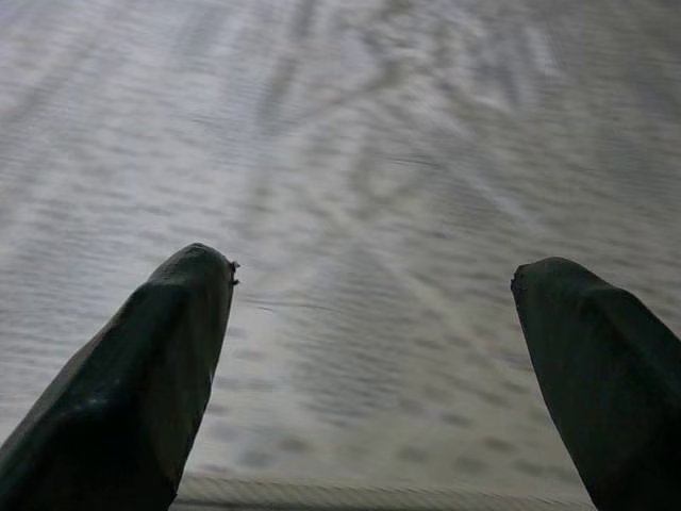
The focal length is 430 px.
Q1. Tell me the distance from the viewpoint to pixel (137, 261). Give it in mm.
A1. 232 mm, roughly.

Q2. From the camera's viewpoint, is pixel (463, 376) closer in than pixel (632, 77)?
A2. Yes.

Q3. Figure out whether pixel (380, 245) or pixel (568, 51) is nearer the camera.
A3. Pixel (380, 245) is nearer the lens.

